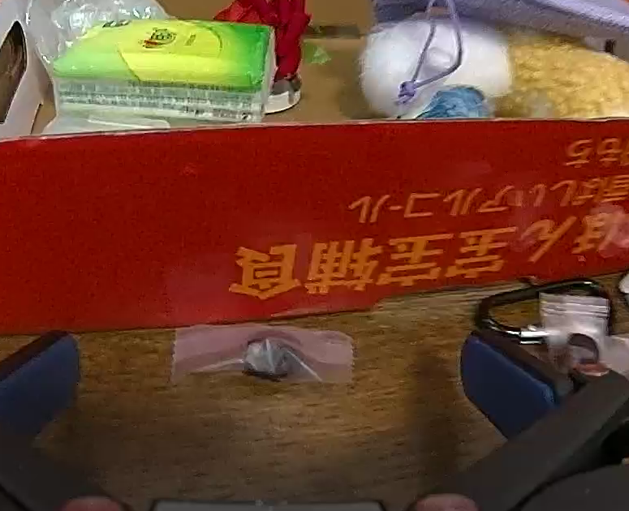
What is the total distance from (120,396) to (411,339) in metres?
0.088

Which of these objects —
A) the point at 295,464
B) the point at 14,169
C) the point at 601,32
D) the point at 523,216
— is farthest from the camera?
the point at 601,32

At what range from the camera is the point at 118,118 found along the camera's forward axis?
0.176 m

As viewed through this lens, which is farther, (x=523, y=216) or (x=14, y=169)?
(x=523, y=216)

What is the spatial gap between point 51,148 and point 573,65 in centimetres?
21.3

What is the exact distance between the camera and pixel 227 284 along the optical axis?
0.168m

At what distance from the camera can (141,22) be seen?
0.631 feet

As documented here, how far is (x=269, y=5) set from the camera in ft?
0.855

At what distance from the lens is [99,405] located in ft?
0.512

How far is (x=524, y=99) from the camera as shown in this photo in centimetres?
25.3

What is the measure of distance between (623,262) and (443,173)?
10.2 centimetres

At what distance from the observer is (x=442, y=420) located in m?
0.164

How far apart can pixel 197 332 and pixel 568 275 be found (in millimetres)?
129

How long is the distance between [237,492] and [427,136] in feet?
0.326

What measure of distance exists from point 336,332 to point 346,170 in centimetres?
5.8

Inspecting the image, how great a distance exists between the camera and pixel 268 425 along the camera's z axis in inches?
6.24

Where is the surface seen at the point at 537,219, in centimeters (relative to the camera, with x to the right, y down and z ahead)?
(6.8, -1.0, 17.7)

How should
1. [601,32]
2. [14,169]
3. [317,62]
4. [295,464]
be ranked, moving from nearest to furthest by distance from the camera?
1. [14,169]
2. [295,464]
3. [601,32]
4. [317,62]

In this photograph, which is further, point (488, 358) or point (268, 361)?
point (268, 361)

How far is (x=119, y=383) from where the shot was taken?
163mm

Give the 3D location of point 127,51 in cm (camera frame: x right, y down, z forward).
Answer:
(-5.6, -6.1, 17.0)

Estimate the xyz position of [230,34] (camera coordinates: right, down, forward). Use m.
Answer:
(-0.027, -0.072, 0.189)

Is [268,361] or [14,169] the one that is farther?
[268,361]
